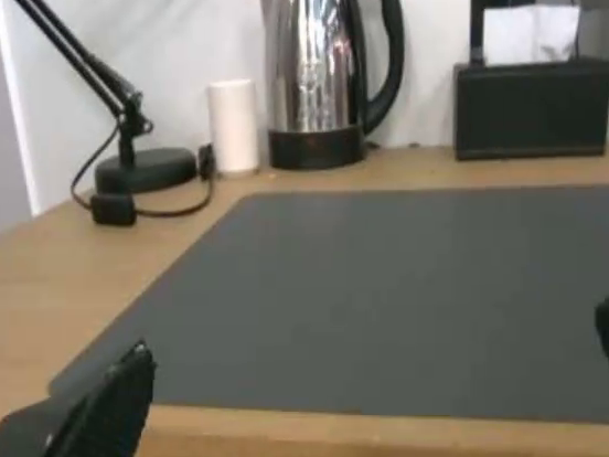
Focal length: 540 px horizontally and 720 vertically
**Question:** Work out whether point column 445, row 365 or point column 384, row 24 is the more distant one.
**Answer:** point column 384, row 24

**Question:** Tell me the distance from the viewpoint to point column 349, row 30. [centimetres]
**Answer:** 75.5

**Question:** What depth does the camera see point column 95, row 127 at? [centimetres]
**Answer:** 100.5

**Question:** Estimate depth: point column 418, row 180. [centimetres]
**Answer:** 65.9

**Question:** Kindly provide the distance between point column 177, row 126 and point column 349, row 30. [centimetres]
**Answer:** 36.4

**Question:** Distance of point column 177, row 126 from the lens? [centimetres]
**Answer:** 96.9

